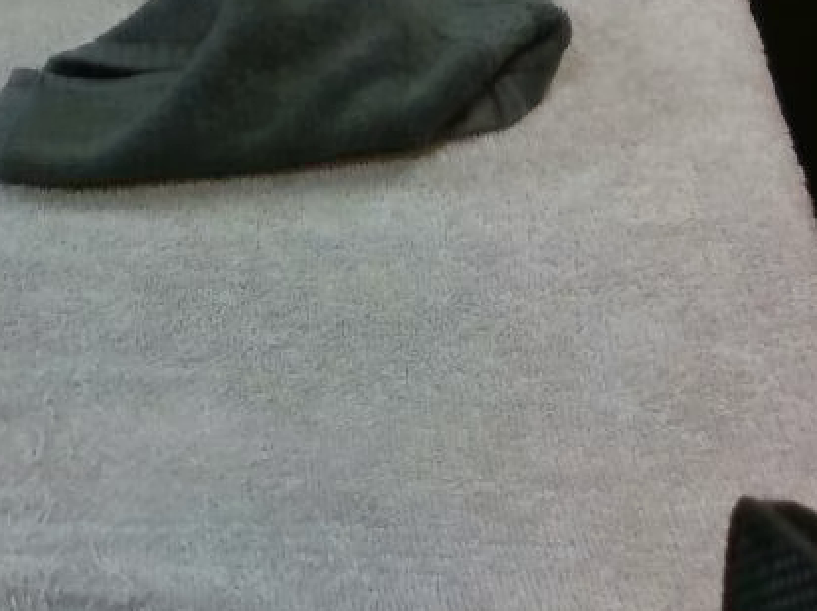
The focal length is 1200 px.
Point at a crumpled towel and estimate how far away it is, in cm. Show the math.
Location: (272, 54)
Edge pixels: (4, 85), (558, 6)
Apparent span = √((558 − 4)² + (85 − 6)²) = 560 px
True span ≈ 25.0 cm
Distance from the camera = focal length × true span / apparent span = 1200 × 25.0 / 560 = 53.6 cm
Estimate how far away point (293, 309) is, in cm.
46.5
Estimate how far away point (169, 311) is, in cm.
47.6
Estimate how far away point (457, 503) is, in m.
0.399
